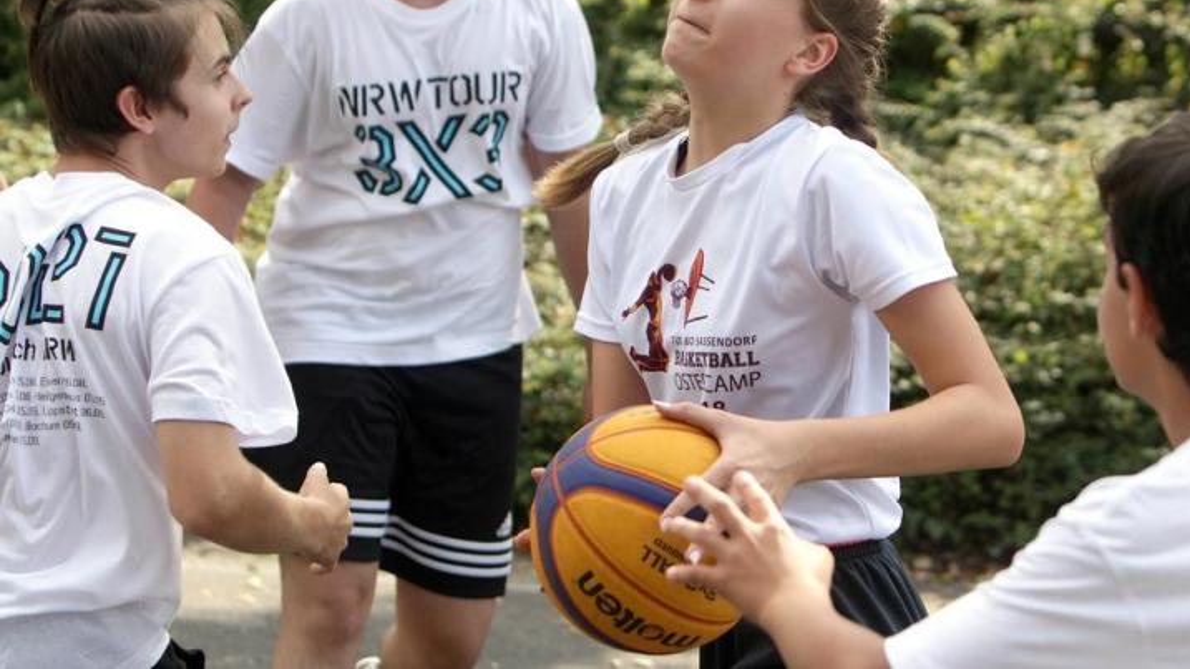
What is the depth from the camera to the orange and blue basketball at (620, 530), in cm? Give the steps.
Edge pixels: (643, 404), (643, 655)
Actual size across the line of sight ≈ 35.8 cm
Size in pixels = 655 − 404 = 251 px
Focal length ≈ 2320 px
Depth = focal length × actual size ÷ size in pixels = 2320 × 35.8 ÷ 251 = 330.9 cm
